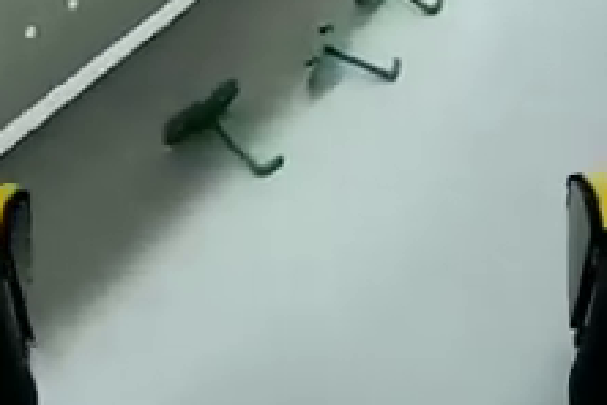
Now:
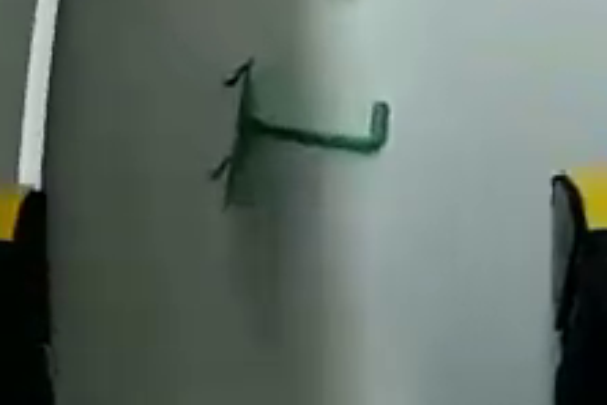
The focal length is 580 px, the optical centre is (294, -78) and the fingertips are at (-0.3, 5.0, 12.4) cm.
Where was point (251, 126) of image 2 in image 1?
[212, 119]
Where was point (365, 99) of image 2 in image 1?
[276, 150]
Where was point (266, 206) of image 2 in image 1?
[187, 163]
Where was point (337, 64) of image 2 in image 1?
[278, 125]
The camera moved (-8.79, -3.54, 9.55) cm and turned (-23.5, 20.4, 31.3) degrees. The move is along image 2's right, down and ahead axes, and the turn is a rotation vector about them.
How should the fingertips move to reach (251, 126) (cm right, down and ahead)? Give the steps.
Same point in image 1: (212, 119)
Lens distortion: small
Corrected for the turn = (212, 119) rotated by (23.5, -20.4, -31.3) degrees = (61, -39)
Disparity in x = 61 - 251 = -190 px
Pixels from centre = 61 - 294 = -233 px
Depth = (focal length × move right - pixels from centre × move ahead) / disparity = (580 × (-8.79) - (-233) × 9.55) / (-190) = (-5098.2 - (-2225.15)) / (-190) = -2873.05 / (-190) = 15.1 cm
Right of the camera ≈ -1.2 cm
Down from the camera ≈ 5.6 cm
Offset = (right, down, depth) - fingertips = (-1.2, 5.6, 15.1) - (-0.3, 5.0, 12.4) = (-0.9, 0.6, 2.7) cm
Would the fingertips close on that exact spot? no
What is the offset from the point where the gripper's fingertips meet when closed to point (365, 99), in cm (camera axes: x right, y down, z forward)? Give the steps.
Same point in image 1: (276, 150)
Lens distortion: noticeable, but triangulation still works here
Corrected for the turn = (276, 150) rotated by (23.5, -20.4, -31.3) degrees = (134, -53)
Disparity in x = 134 - 365 = -231 px
Pixels from centre = 134 - 294 = -160 px
Depth = (focal length × move right - pixels from centre × move ahead) / disparity = (580 × (-8.79) - (-160) × 9.55) / (-231) = (-5098.2 - (-1528)) / (-231) = -3570.2 / (-231) = 15.5 cm
Right of the camera ≈ 1.9 cm
Down from the camera ≈ 4.9 cm
Offset = (right, down, depth) - fingertips = (1.9, 4.9, 15.5) - (-0.3, 5.0, 12.4) = (2.2, -0.1, 3.1) cm
Would the fingertips close on that exact spot? no
